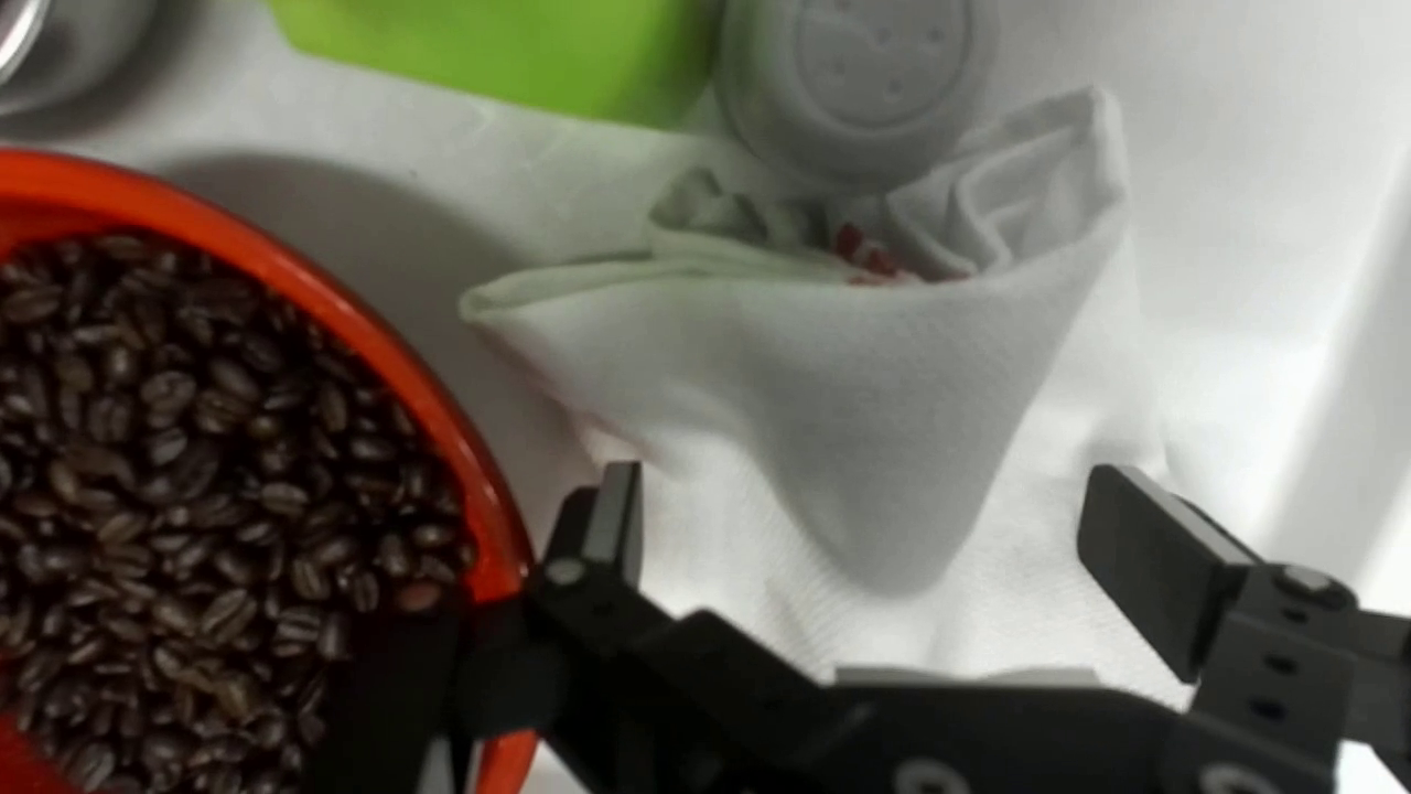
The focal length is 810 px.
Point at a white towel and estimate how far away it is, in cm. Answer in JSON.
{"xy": [864, 478], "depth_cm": 15.6}
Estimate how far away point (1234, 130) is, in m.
0.156
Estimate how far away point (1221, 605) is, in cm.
12.3
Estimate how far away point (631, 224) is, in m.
0.172
